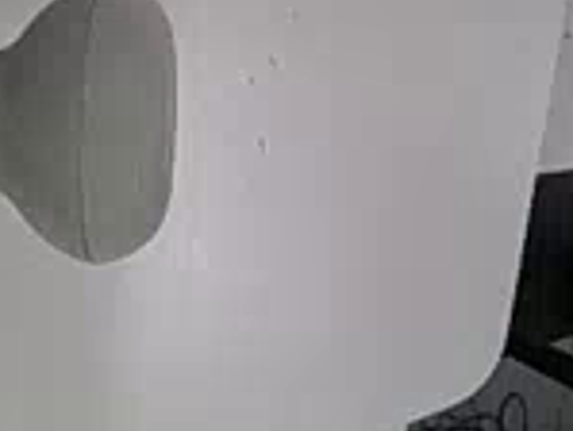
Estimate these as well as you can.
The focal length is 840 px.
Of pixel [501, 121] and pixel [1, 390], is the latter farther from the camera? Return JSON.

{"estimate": false}

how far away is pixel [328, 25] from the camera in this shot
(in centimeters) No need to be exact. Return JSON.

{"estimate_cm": 37}

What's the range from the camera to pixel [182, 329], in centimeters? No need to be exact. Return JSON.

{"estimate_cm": 38}

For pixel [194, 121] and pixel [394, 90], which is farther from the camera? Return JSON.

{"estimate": "pixel [394, 90]"}

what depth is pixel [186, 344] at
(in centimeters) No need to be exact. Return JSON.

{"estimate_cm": 38}

